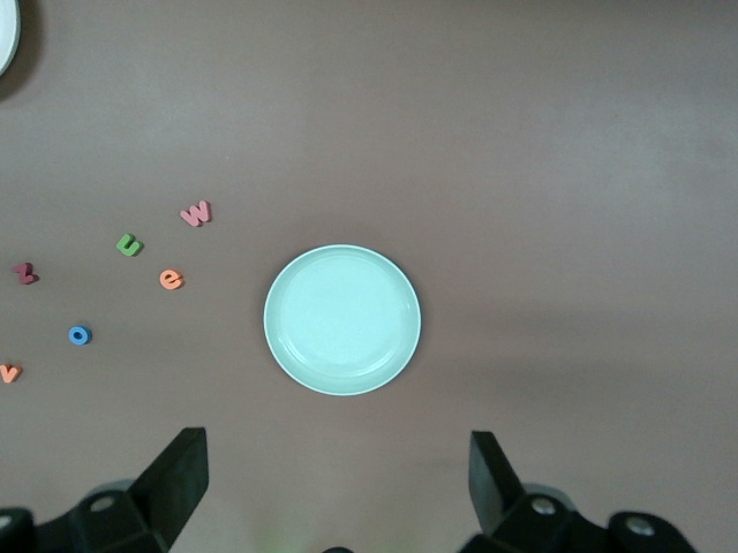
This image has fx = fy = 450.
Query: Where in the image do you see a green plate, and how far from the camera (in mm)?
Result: (341, 319), 582 mm
